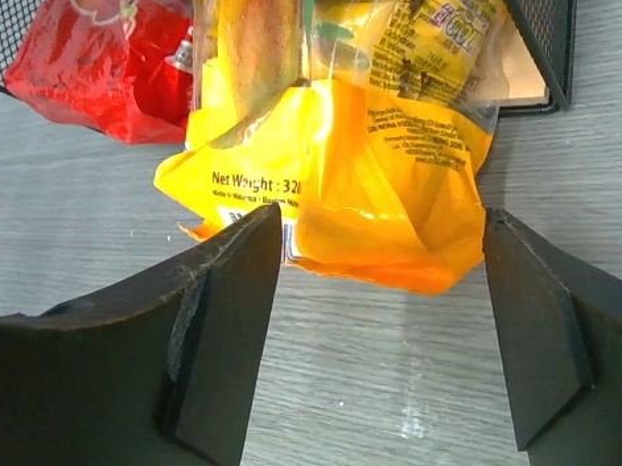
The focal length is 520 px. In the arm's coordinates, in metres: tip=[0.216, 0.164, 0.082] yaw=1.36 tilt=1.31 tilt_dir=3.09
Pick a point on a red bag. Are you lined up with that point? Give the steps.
Red bag: at (101, 62)
Going straight down, the gripper lands at: (379, 222)
Error right in the picture ≈ -0.163 m
Error up in the picture ≈ 0.104 m
Picture right, in the arm's axes = (cos(yaw), sin(yaw)) = (cos(1.36), sin(1.36)) = (0.209, 0.978)
Picture up, in the arm's axes = (-sin(yaw), cos(yaw)) = (-0.978, 0.209)
Move = error right × picture right + error up × picture up = -0.163 × (0.209, 0.978) + 0.104 × (-0.978, 0.209) = (-0.136, -0.138) m
Goal = tip + move = (0.216, 0.164) + (-0.136, -0.138) = (0.080, 0.026) m
Length of the move = √((-0.136)² + (-0.138)²) = 0.194 m
Lined up (within 0.02 m)? 0.194 ≥ 0.02, so no
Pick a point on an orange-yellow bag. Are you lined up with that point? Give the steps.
Orange-yellow bag: at (341, 61)
Going straight down, the gripper lands at: (379, 222)
Error right in the picture ≈ -0.005 m
Error up in the picture ≈ 0.048 m
Picture right, in the arm's axes = (cos(yaw), sin(yaw)) = (cos(1.36), sin(1.36)) = (0.209, 0.978)
Picture up, in the arm's axes = (-sin(yaw), cos(yaw)) = (-0.978, 0.209)
Move = error right × picture right + error up × picture up = -0.005 × (0.209, 0.978) + 0.048 × (-0.978, 0.209) = (-0.048, 0.005) m
Goal = tip + move = (0.216, 0.164) + (-0.048, 0.005) = (0.168, 0.169) m
Length of the move = √((-0.048)² + 0.005²) = 0.048 m
Lined up (within 0.02 m)? 0.048 ≥ 0.02, so no
